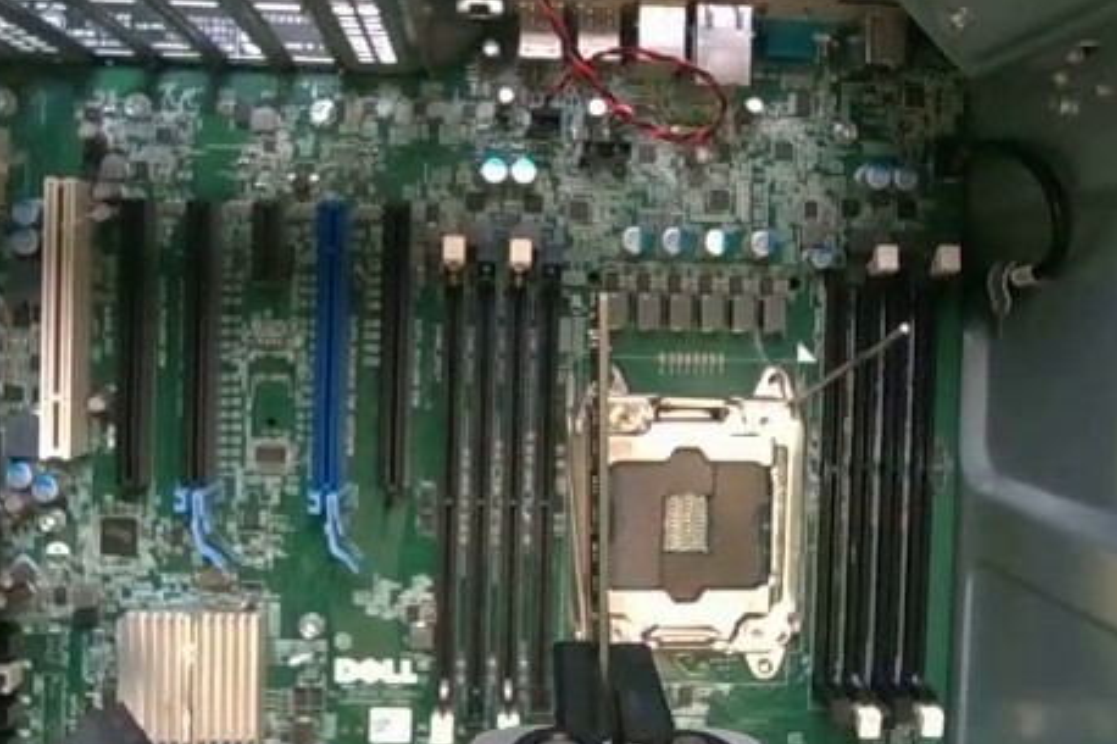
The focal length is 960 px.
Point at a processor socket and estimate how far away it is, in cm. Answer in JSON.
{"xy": [706, 472], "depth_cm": 31.4}
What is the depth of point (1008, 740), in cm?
29.0
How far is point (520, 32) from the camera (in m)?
0.31
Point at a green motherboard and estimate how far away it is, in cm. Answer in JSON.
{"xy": [308, 530], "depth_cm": 30.9}
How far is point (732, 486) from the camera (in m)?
0.32
